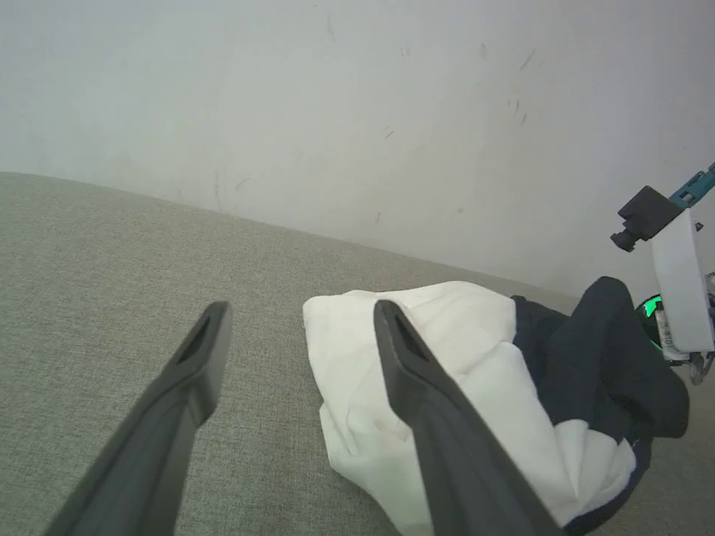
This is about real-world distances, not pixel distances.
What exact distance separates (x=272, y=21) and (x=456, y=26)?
0.24 metres

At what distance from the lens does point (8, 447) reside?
6.08 inches

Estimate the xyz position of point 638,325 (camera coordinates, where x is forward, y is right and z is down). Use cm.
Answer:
(22.3, 15.8, 3.2)

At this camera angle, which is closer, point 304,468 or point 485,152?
point 304,468

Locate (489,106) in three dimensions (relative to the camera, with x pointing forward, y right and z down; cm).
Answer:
(53.9, 18.6, -22.9)

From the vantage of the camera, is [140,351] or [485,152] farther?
[485,152]

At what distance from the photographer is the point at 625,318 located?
0.22 meters

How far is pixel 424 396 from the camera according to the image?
0.08m

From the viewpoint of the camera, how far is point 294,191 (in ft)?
1.90

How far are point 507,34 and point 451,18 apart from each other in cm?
7.8

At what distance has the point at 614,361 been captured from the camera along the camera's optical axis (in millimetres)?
214

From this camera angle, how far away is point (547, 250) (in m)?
0.68

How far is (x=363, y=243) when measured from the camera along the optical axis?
0.64 metres

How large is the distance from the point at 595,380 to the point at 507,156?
1.524ft

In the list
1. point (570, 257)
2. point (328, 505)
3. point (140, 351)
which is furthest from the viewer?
point (570, 257)

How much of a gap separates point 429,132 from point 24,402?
0.54 m

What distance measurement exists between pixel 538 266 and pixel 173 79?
2.181 ft

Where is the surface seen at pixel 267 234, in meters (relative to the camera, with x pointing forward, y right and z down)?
(0.414, -0.104, -0.039)

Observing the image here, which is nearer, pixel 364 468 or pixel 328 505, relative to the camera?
pixel 364 468

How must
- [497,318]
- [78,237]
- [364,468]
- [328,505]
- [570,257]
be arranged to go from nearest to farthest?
[364,468]
[328,505]
[497,318]
[78,237]
[570,257]

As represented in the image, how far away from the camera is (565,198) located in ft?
2.06

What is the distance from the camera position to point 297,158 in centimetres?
55.0

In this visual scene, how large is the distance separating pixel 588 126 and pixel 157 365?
63.9 cm
